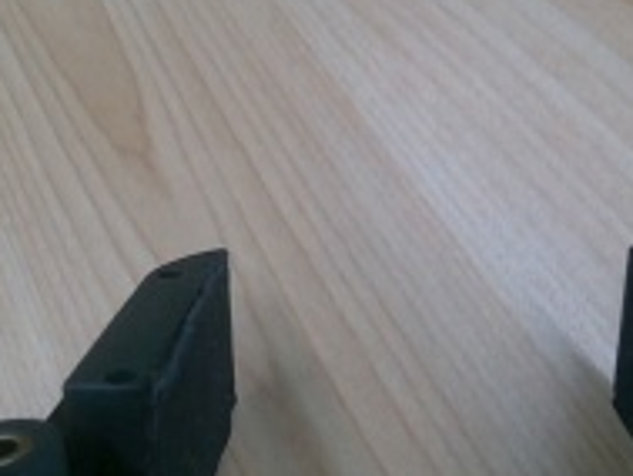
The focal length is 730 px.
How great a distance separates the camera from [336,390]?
0.109 meters

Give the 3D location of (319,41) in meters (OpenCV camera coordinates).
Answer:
(0.001, -0.040, 0.149)

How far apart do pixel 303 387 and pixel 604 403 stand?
45mm

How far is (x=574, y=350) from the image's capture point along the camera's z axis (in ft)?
0.357

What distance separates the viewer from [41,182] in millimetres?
134

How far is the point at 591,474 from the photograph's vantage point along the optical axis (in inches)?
3.89

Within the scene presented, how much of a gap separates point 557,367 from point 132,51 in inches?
4.03

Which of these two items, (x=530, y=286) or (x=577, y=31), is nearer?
(x=530, y=286)

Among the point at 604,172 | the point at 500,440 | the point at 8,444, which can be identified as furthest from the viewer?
the point at 604,172

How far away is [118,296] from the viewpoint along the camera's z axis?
0.120m

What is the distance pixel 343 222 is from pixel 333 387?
2.9 cm

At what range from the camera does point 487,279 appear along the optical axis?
4.59 inches

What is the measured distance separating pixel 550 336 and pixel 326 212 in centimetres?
4.3

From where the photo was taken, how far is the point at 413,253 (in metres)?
0.120

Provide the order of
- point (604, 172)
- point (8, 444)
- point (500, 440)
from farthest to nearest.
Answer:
point (604, 172), point (500, 440), point (8, 444)

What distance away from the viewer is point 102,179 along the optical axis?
0.133 meters

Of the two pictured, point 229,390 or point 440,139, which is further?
point 440,139

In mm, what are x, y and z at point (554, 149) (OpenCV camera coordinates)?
(43, -16, 130)

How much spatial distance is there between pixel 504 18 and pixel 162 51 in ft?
0.230

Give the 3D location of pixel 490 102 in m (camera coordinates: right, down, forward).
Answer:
(0.033, -0.026, 0.137)

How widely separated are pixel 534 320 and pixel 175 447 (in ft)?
0.211

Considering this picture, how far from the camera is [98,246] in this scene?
0.126m

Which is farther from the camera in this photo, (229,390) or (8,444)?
(229,390)
